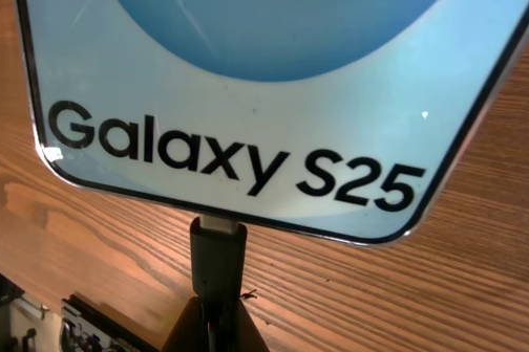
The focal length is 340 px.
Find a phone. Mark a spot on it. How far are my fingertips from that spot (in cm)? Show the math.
Where the fingertips would meet: at (215, 312), depth ~ 9.5 cm
Phone: at (272, 113), depth ~ 5.3 cm
Ahead = object depth - fingertip depth = 5.3 - 9.5 = -4.2 cm
Right of the fingertips ~ 0.9 cm
Down from the fingertips ~ -4.6 cm
Straight-line distance = sqrt(ahead**2 + right**2 + down**2) = sqrt((-4.2)**2 + 0.9**2 + (-4.6)**2) = 6.3 cm
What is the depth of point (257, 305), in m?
0.329
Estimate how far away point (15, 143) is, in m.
0.529
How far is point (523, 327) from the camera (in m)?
0.219
